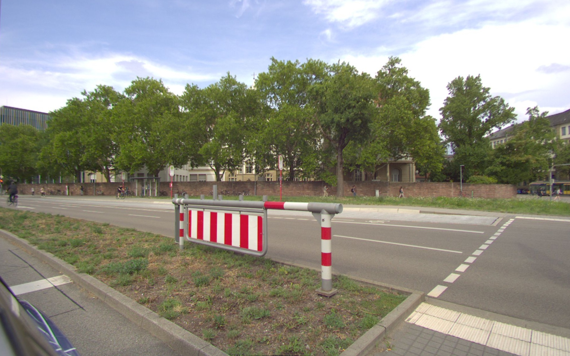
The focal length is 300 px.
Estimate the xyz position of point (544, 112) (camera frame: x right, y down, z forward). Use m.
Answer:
(44.49, -10.52, 50.04)

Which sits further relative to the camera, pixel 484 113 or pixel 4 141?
pixel 4 141

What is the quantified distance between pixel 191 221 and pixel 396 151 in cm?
4257

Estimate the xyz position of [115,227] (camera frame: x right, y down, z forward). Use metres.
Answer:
(-4.87, 1.46, 8.73)

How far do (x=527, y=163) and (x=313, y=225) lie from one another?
2135 inches

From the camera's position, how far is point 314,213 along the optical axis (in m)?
15.5

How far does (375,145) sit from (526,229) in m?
29.0

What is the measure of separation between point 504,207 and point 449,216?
6.13 meters

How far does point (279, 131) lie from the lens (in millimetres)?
35543

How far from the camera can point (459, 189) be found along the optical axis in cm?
4186

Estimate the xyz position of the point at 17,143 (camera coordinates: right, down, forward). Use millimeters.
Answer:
(-56606, -7051, 63818)

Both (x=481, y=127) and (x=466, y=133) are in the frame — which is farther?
(x=466, y=133)

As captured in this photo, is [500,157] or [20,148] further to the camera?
[20,148]

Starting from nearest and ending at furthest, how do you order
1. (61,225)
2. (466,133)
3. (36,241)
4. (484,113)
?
1. (36,241)
2. (61,225)
3. (484,113)
4. (466,133)

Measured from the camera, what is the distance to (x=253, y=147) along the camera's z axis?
1493 inches

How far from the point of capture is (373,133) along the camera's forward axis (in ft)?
75.6

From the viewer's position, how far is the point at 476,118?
178 feet

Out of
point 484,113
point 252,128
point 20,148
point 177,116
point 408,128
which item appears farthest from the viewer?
point 20,148

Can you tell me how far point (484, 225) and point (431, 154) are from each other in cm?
3123

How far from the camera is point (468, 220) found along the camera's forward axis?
34.4 feet

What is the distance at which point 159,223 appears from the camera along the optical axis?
10.6m

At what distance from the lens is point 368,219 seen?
1193cm

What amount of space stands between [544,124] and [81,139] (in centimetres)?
7484
